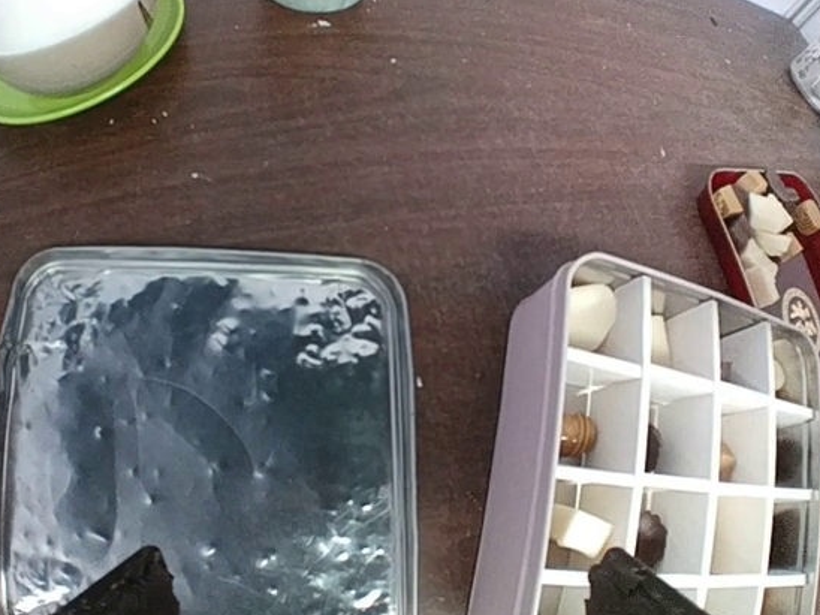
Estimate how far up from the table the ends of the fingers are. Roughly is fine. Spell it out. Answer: Eleven centimetres.
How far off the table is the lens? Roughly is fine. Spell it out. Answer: Twenty-two centimetres.
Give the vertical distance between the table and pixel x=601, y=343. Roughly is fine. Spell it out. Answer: Two centimetres.
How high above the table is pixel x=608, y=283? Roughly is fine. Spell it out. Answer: Four centimetres.
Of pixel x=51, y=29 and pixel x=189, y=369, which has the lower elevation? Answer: Pixel x=189, y=369.
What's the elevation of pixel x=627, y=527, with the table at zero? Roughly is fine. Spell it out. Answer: Five centimetres.
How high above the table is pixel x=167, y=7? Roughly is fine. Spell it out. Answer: Two centimetres.
